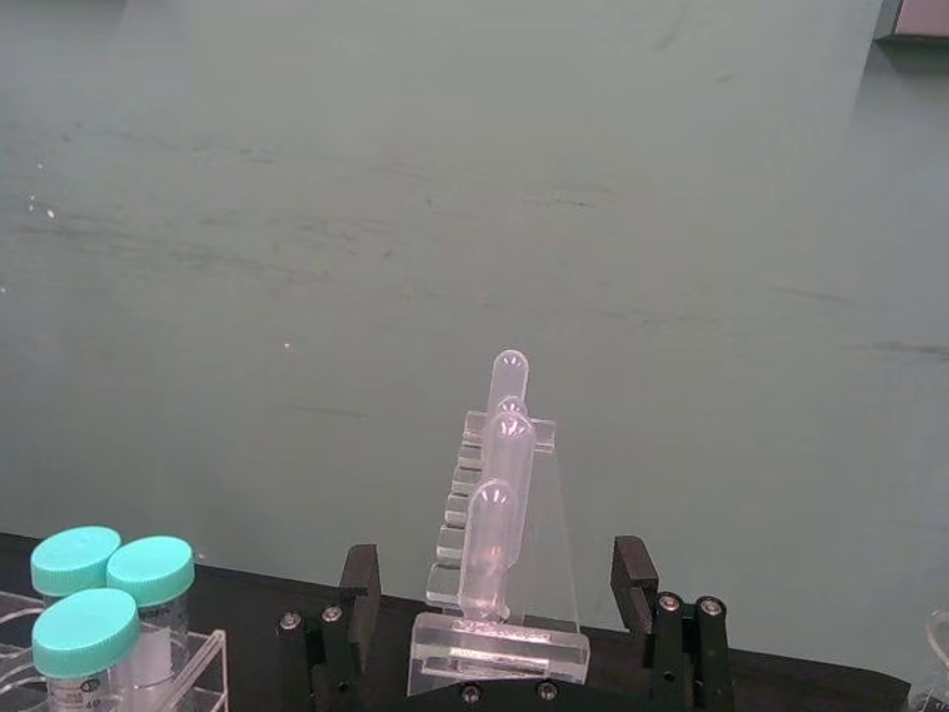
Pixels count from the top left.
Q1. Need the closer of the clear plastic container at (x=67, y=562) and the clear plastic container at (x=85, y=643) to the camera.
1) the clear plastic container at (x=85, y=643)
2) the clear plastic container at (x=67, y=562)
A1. 1

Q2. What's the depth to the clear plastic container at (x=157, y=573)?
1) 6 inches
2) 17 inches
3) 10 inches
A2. 3

